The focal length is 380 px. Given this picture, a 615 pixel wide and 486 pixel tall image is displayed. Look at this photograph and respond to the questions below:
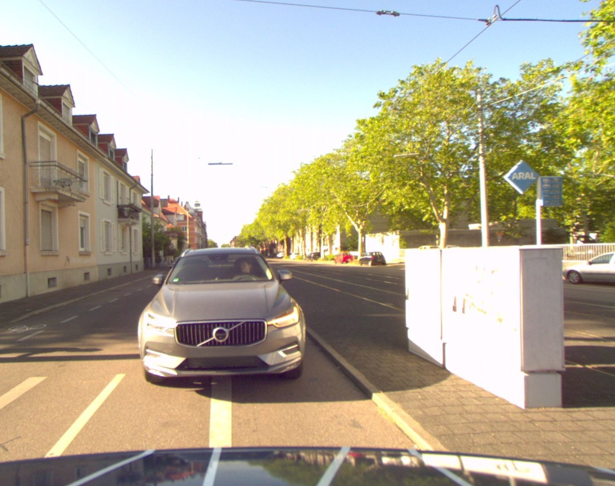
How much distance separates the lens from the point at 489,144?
31.1 m

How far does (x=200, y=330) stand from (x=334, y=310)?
6.81 meters

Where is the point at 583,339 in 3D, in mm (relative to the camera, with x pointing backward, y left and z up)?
(-7461, -4345, -1612)

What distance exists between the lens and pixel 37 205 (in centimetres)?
1287

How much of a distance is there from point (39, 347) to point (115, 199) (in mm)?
19636

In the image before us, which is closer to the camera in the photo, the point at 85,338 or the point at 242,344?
the point at 242,344

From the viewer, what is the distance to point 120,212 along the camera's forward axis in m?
24.7

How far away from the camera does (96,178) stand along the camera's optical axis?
19977 millimetres

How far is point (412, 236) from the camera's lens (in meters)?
47.7

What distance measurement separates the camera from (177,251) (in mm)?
56575

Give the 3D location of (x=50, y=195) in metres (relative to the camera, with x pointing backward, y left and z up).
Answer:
(-12.88, 9.96, 1.87)

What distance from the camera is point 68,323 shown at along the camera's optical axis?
858cm

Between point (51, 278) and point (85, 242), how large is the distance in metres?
5.23

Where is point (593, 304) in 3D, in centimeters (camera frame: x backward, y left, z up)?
(-1191, -713, -164)

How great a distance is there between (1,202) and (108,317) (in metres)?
5.77

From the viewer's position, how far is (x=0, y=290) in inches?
402

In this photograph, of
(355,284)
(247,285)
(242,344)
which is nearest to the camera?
(242,344)

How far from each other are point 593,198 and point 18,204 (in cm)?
5981

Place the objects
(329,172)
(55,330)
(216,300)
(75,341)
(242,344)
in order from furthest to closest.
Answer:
(329,172), (55,330), (75,341), (216,300), (242,344)

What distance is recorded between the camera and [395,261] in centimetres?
4604

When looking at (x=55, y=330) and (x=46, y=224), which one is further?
(x=46, y=224)

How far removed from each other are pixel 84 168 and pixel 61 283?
711 centimetres

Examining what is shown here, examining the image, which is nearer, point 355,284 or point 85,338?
point 85,338
